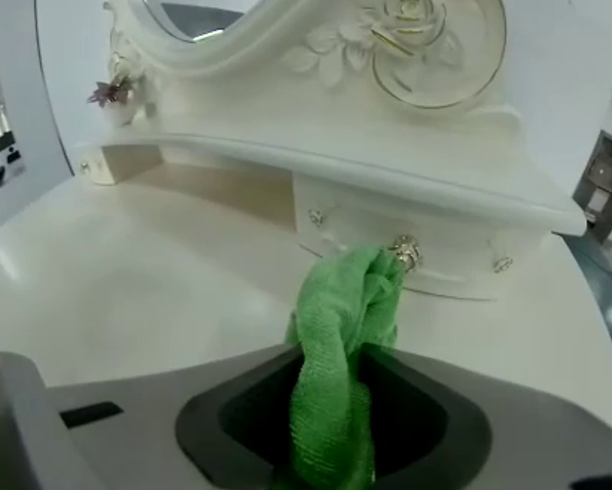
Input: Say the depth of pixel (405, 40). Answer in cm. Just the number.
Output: 12.7
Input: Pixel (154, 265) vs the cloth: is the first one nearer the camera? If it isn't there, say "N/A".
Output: nope
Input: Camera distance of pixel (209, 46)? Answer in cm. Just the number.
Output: 21.1
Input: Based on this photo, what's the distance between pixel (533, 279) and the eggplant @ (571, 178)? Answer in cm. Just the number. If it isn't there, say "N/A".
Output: N/A
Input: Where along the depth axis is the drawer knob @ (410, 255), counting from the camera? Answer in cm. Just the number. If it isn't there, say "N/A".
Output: 11.9
